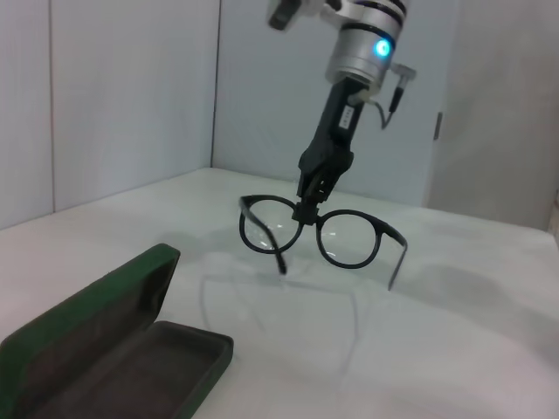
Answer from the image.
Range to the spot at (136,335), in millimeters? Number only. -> 379
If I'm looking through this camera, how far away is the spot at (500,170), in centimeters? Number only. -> 175.2
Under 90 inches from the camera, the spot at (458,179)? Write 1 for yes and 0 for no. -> 1
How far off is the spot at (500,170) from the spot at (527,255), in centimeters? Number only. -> 116.1
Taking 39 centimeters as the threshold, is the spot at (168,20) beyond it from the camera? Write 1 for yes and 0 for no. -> 1
